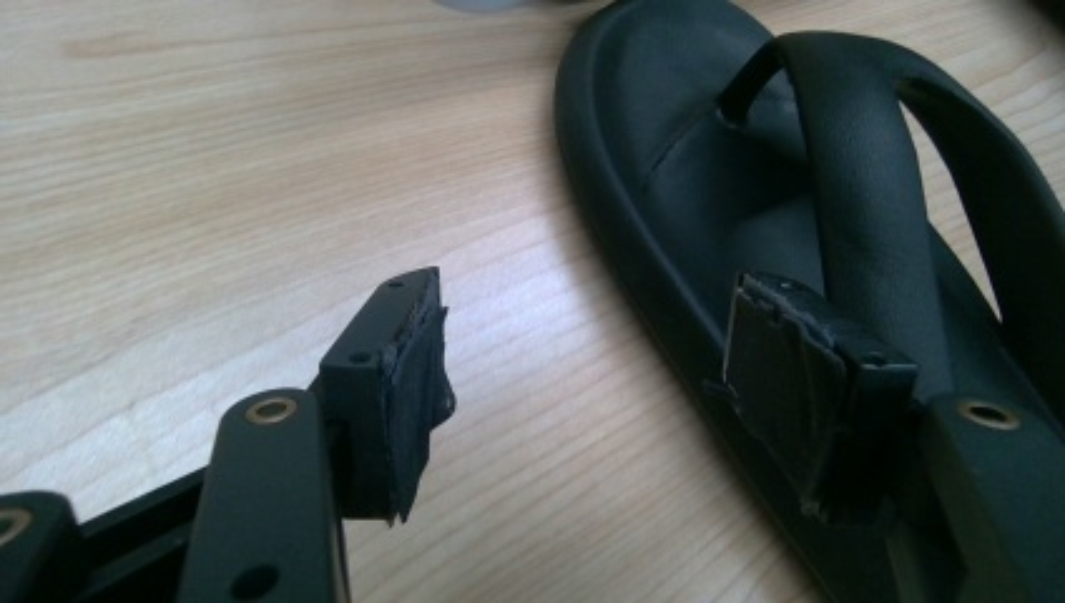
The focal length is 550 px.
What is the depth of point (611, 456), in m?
0.151
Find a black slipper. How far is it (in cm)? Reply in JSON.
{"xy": [742, 167], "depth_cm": 18.4}
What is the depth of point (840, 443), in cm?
7.5
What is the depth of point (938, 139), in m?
0.170
